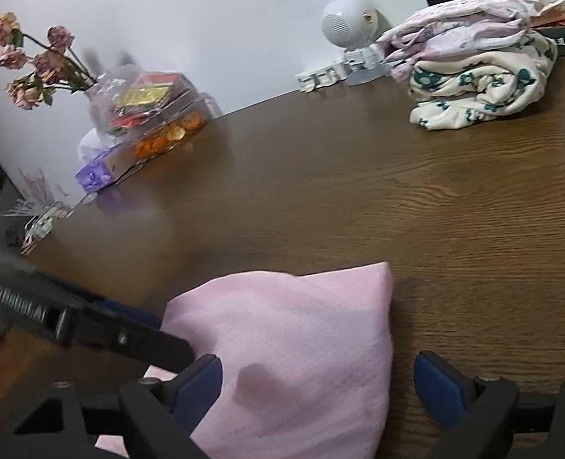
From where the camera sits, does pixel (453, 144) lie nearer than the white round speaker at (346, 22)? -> yes
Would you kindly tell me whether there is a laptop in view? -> No, there is no laptop in view.
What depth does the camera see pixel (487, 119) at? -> 29.5 centimeters
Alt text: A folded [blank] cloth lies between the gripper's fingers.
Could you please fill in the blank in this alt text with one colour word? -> Pink
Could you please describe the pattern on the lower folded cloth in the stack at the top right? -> It has a scattered dark green print on a cream background.
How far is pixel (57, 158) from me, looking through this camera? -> 175.5 centimeters
